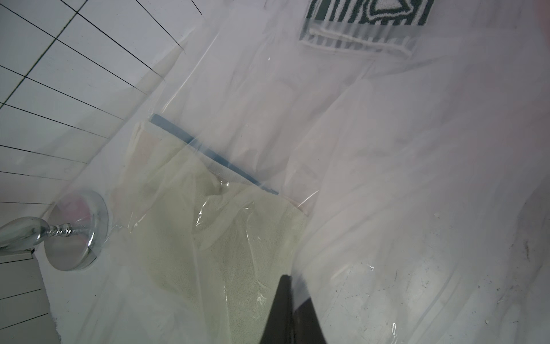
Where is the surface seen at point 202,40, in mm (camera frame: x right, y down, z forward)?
(-160, -247, 387)

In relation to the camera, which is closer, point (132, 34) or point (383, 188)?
point (383, 188)

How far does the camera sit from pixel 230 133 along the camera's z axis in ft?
1.080

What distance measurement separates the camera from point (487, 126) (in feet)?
0.783

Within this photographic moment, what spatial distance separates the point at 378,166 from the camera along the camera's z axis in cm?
26.3

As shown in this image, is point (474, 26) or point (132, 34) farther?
point (132, 34)

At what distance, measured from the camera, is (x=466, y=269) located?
22.4 cm

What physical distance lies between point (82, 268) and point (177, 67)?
1.358 feet

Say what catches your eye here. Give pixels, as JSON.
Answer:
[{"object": "cream towel", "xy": [238, 252]}]

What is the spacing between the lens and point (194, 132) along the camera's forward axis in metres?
0.353

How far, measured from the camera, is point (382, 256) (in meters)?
0.247

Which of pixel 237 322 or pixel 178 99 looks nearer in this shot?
pixel 237 322

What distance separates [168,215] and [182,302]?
0.132 metres

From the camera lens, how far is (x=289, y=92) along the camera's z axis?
0.311 m

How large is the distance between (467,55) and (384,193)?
20.2 centimetres

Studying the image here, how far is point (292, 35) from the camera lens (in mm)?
325

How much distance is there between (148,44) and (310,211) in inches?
17.26

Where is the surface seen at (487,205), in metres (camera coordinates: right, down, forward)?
(0.243, 0.037, 0.227)
